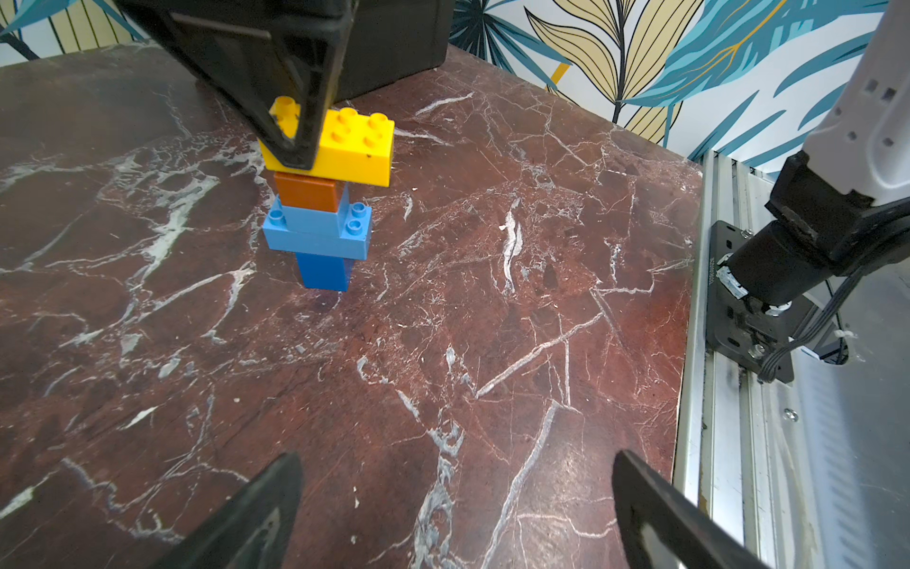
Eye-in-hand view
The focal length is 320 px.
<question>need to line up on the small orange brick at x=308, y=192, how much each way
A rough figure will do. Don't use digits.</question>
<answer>Eight centimetres left, five centimetres up</answer>
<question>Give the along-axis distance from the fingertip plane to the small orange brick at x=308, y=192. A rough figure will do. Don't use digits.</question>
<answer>Twelve centimetres</answer>
